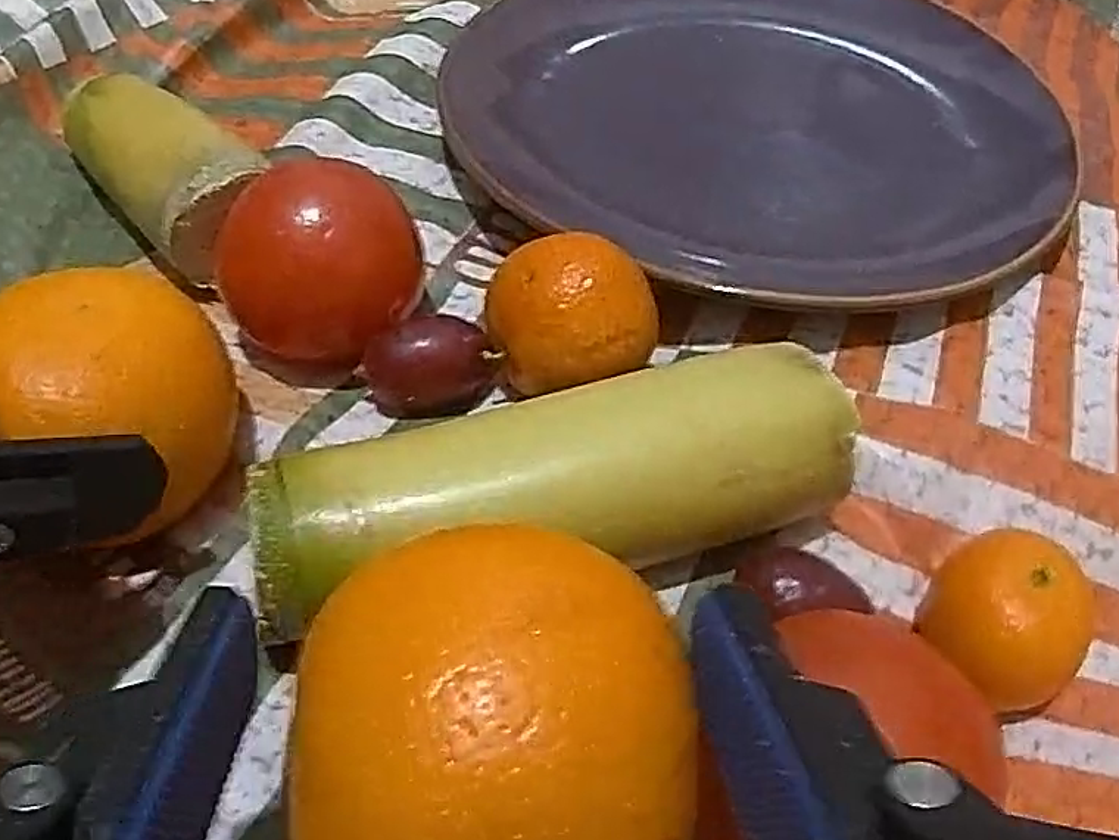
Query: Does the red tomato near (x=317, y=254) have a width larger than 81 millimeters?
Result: no
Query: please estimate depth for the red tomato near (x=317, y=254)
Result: 190 millimeters
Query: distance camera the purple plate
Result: 251 millimeters
